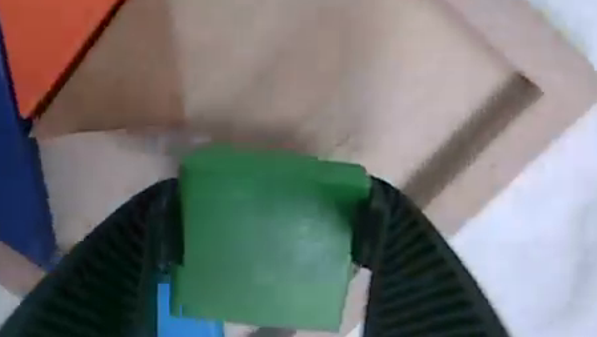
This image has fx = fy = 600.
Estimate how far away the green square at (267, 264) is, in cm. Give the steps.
Physical size ≈ 3.8 cm
Endpoints: (262, 326), (277, 152)
Size in pixels = sqrt((277 - 262)^2 + (326 - 152)^2) = 175 px
Distance from the camera = focal length * physical size / size in pixels = 600 * 3.8 / 175 = 13.0 cm
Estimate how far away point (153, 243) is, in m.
0.11
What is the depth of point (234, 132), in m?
0.13
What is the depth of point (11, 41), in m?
0.12
